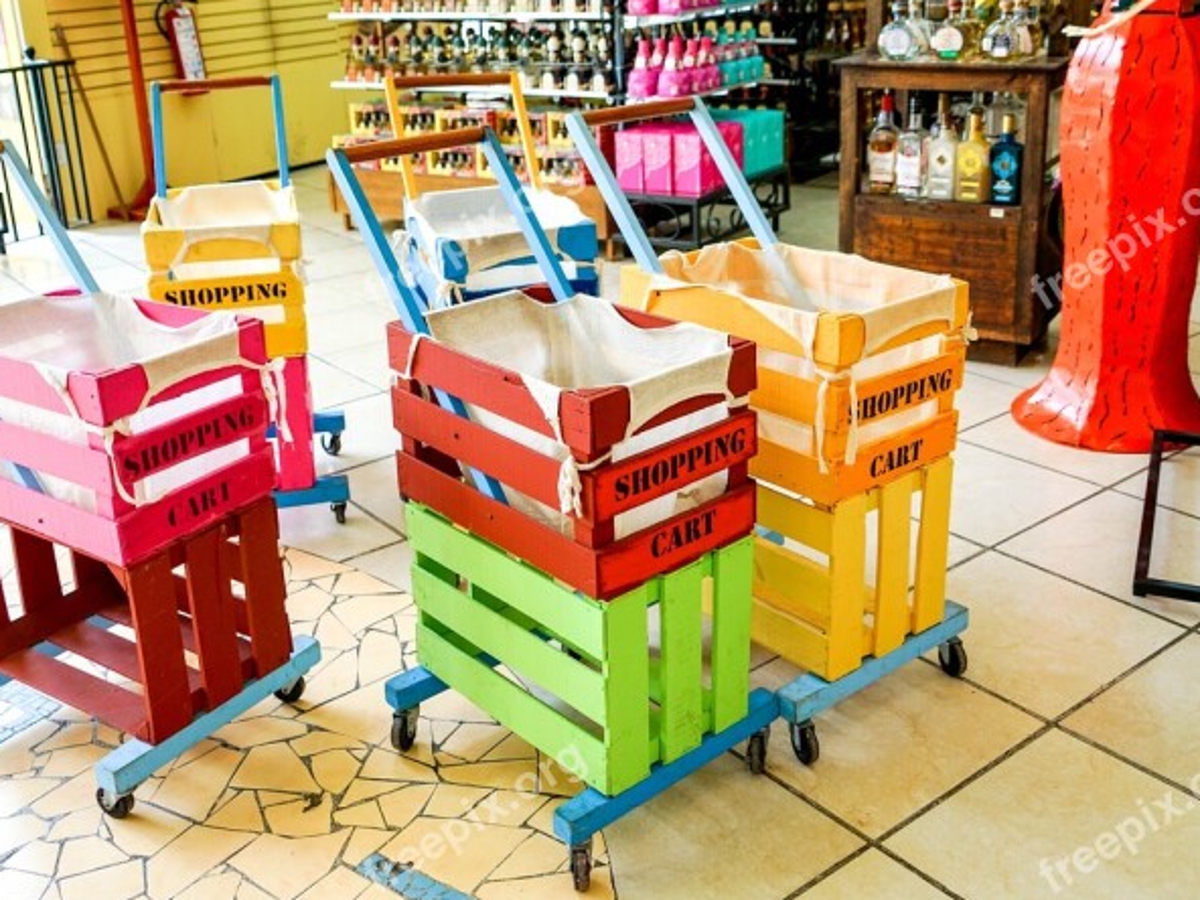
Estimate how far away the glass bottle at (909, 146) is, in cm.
464.8
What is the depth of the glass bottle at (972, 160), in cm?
447.3
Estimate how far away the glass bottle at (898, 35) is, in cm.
452.7
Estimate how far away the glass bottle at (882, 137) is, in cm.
475.4
